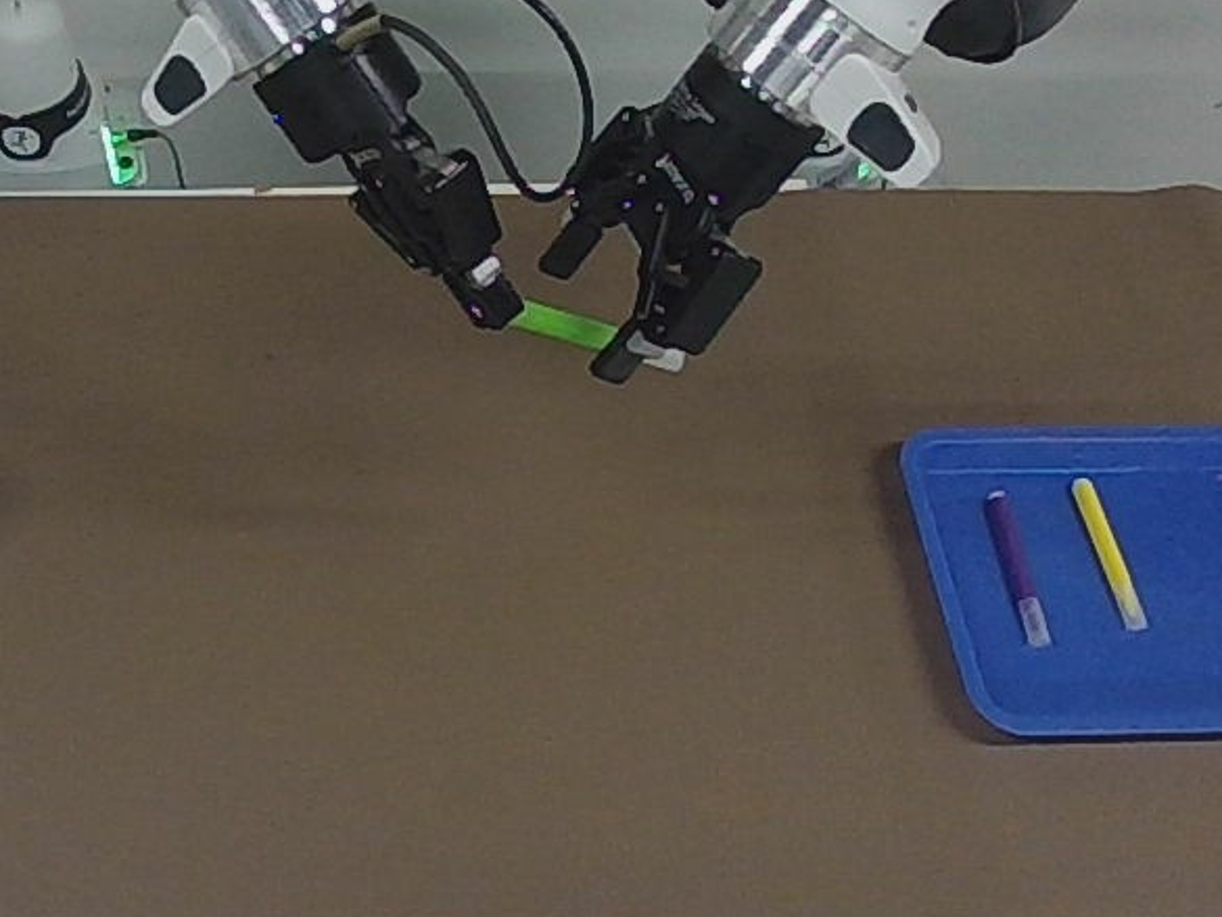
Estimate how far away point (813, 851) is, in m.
0.883
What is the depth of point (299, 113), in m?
0.631
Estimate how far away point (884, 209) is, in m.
1.240
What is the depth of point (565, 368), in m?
1.120
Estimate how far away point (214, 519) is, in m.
1.028
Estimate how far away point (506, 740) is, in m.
0.926
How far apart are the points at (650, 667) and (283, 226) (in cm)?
54.6
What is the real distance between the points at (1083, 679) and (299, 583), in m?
0.592
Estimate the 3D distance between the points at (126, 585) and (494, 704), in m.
0.298
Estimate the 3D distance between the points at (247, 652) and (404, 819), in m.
0.174
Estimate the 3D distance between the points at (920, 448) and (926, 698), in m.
0.214
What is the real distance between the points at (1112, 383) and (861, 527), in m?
0.289
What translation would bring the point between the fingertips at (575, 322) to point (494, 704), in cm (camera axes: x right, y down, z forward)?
-3.6, 26.1, 21.7
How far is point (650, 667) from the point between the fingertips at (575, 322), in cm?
34.5
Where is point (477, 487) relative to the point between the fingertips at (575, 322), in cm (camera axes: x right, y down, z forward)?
-4.5, 10.5, 32.6
